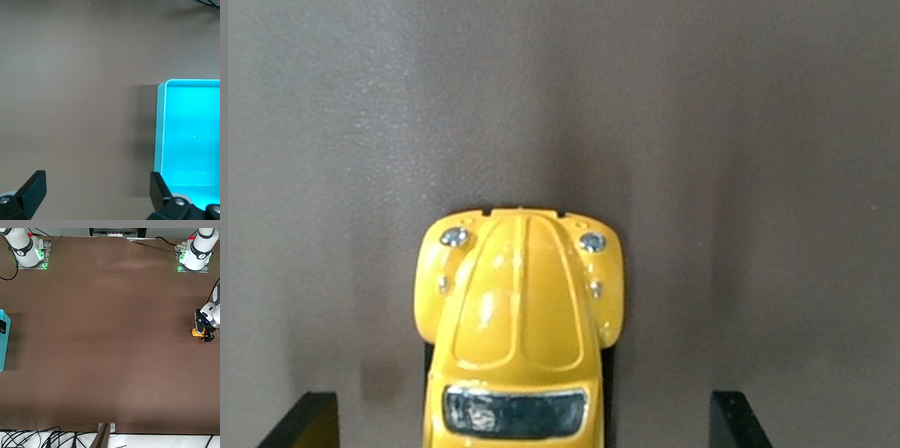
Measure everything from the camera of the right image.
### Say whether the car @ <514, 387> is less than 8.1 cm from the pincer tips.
Yep

